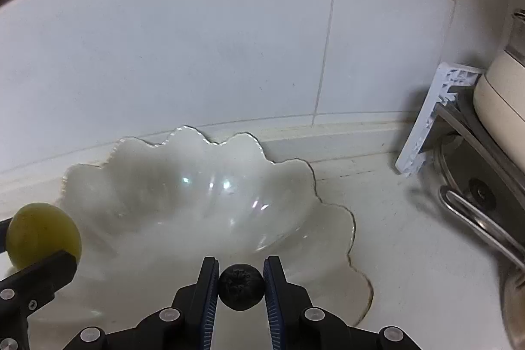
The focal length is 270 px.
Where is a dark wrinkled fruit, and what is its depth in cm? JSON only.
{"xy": [240, 284], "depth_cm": 10.7}
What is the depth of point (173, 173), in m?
0.266
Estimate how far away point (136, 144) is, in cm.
25.4
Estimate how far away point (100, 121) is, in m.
0.243
